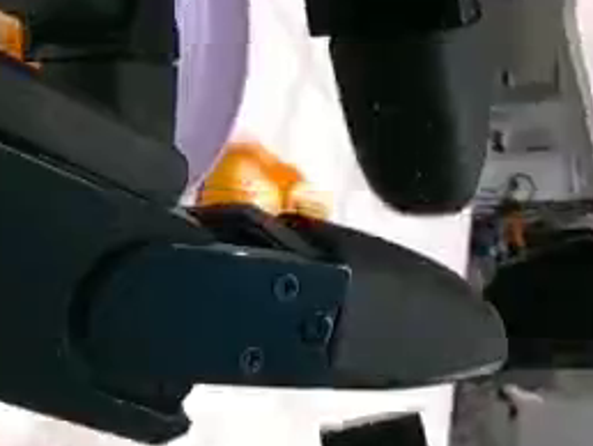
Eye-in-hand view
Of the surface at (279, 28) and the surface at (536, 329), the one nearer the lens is the surface at (279, 28).
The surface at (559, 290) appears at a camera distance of 239 centimeters.
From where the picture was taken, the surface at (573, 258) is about 241 centimeters away.
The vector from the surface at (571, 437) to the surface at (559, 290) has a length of 51 centimeters.
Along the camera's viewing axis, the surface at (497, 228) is 249 centimeters out.
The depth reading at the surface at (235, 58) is 42 centimeters.
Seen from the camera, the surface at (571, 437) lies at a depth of 263 centimeters.
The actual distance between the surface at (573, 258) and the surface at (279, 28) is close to 203 centimeters.
